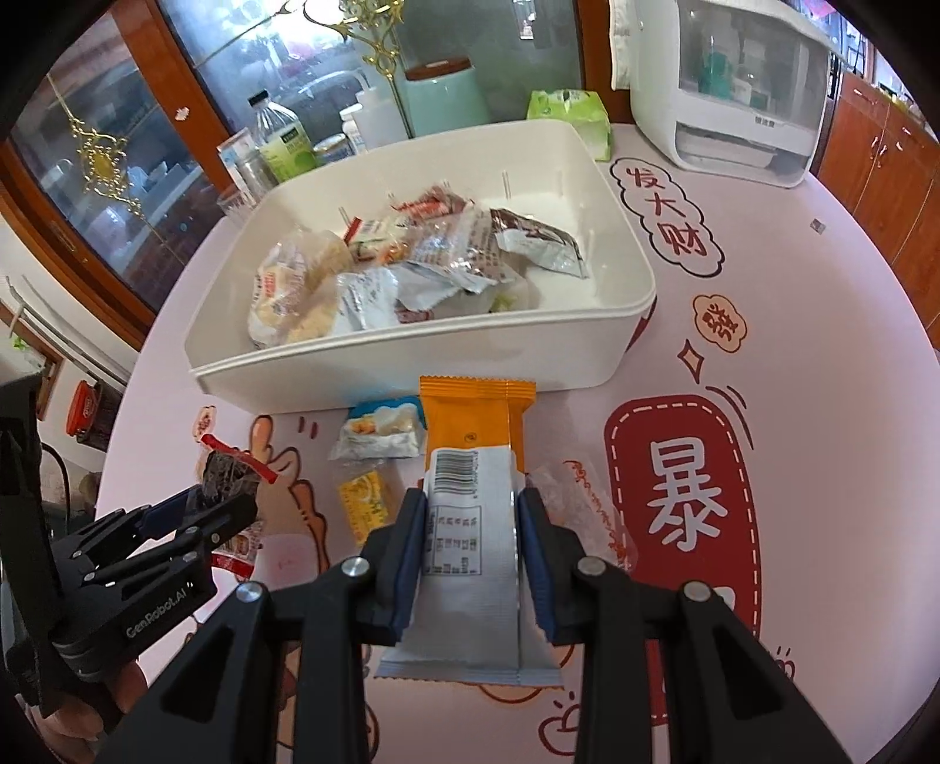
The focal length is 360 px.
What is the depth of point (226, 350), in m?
0.248
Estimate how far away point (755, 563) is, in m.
0.152
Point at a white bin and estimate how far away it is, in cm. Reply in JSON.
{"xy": [566, 343], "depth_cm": 16.9}
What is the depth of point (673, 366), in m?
0.219
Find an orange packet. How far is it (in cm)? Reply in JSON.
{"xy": [468, 412], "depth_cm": 14.7}
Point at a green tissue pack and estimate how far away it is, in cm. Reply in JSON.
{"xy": [582, 110], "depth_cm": 29.7}
